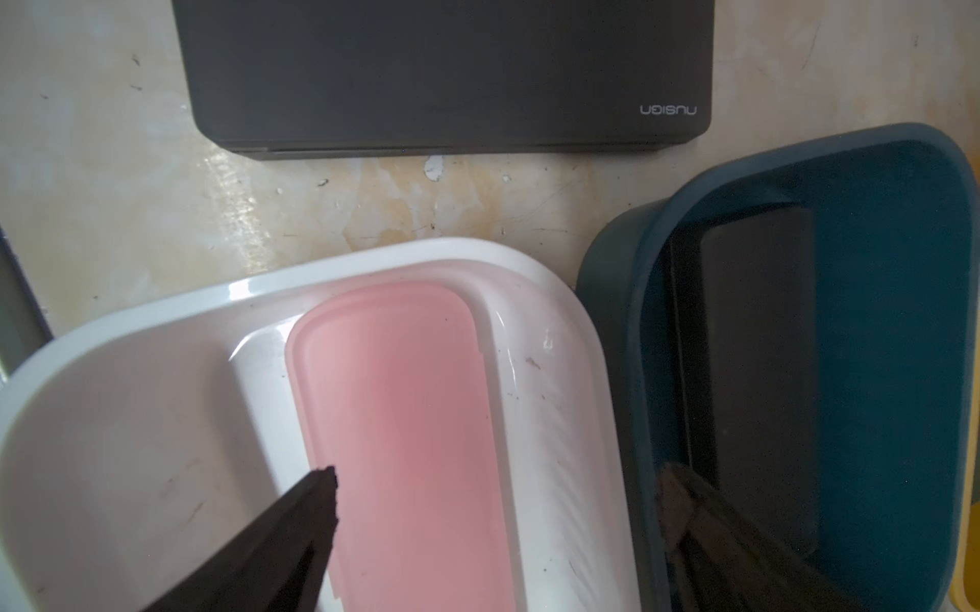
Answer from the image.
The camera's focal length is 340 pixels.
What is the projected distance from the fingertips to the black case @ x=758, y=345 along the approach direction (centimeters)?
8.0cm
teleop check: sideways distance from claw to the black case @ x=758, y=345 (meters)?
right by 0.129m
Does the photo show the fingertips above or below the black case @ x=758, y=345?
below
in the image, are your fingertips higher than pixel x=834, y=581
yes
